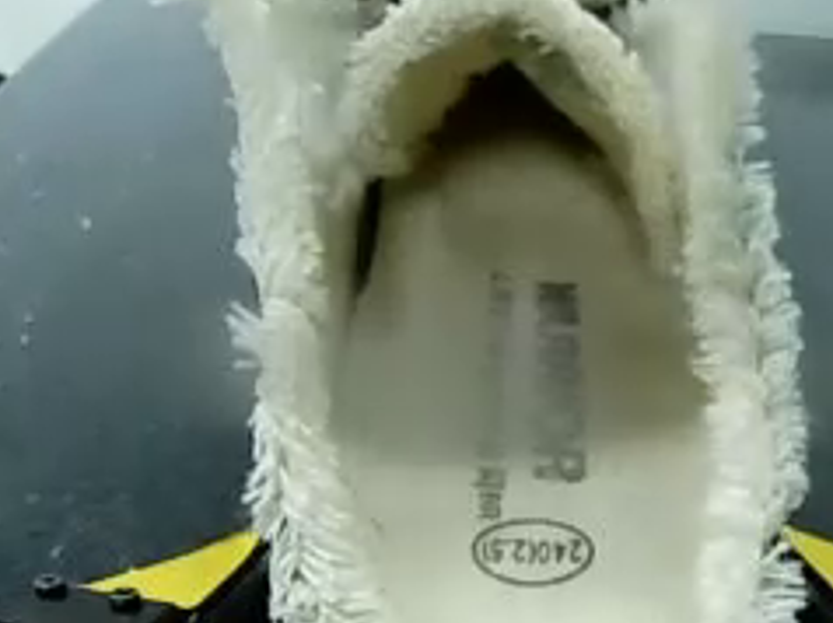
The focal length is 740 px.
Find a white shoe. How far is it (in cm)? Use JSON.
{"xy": [519, 337], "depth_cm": 13.4}
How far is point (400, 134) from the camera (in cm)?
13.7
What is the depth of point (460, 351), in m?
0.13
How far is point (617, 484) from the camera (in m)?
0.11
